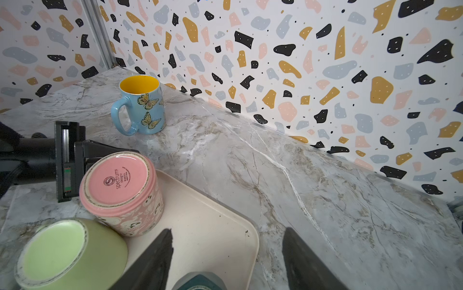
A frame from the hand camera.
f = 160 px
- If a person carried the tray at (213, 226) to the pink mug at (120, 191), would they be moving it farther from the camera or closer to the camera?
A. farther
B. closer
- B
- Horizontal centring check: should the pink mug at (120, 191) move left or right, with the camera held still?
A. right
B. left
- A
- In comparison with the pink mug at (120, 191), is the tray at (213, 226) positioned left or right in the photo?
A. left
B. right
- B
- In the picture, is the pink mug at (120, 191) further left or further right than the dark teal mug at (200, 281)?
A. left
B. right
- A
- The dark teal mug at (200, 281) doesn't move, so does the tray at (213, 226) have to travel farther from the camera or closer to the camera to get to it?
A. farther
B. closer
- B
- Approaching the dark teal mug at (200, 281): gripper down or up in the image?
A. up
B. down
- B
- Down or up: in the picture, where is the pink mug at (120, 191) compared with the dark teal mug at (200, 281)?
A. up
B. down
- A
